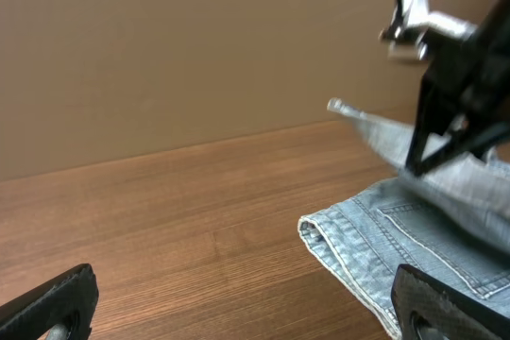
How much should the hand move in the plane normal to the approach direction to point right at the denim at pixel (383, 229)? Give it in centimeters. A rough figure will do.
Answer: 16cm right; 15cm down
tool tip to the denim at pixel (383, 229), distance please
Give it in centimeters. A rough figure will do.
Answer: 32cm
